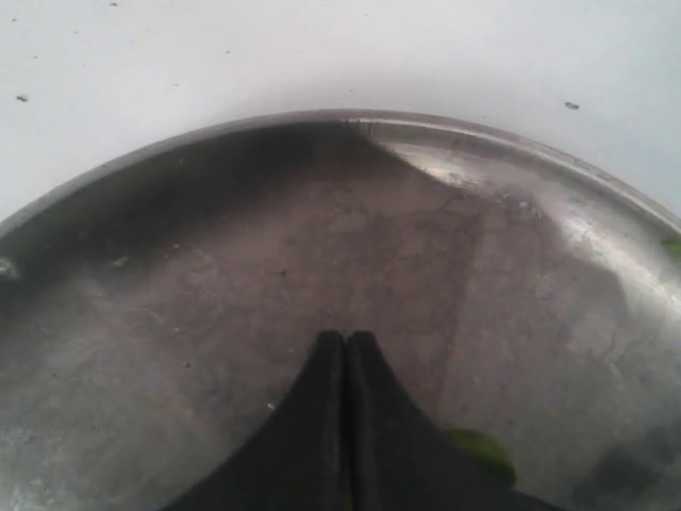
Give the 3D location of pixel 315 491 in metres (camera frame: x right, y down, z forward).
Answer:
(-0.003, 0.030, 0.062)

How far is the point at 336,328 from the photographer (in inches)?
5.63

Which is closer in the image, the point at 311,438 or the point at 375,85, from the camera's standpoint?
the point at 311,438

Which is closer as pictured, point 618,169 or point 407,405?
point 407,405

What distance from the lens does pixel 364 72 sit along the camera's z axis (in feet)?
0.564

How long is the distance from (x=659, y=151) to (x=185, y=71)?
15.1 cm

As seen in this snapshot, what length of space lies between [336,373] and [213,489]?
0.118ft

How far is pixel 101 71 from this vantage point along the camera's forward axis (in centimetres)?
16.6

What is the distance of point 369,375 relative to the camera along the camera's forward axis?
9.4 centimetres

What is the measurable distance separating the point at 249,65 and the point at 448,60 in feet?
0.215

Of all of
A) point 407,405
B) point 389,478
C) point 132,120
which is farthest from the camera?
point 132,120

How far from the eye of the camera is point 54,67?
16.5 centimetres

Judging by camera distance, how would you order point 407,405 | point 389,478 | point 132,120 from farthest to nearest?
1. point 132,120
2. point 407,405
3. point 389,478

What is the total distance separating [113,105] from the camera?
162 millimetres

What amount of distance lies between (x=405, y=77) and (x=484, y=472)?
0.132 m

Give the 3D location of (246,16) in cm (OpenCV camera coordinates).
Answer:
(-3.1, -7.2, 17.6)

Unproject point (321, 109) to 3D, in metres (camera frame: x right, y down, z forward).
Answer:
(-0.005, -0.039, 0.165)

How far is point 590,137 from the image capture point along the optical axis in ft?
0.548

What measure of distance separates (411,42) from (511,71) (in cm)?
3.5

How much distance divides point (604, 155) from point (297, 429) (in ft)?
0.444

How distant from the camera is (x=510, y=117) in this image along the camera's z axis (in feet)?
0.550

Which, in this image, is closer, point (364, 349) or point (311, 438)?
point (311, 438)

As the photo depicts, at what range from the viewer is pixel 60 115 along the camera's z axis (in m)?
0.160
